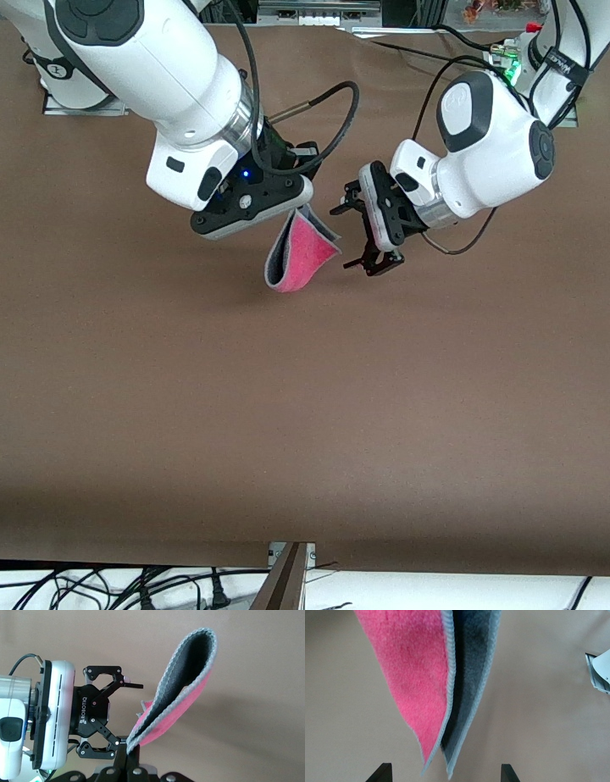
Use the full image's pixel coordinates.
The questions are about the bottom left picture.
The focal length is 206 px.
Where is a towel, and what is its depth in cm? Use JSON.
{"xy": [185, 691], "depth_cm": 15.2}
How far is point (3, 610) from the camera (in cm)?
76.6
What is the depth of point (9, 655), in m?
0.783
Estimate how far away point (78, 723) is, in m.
0.325
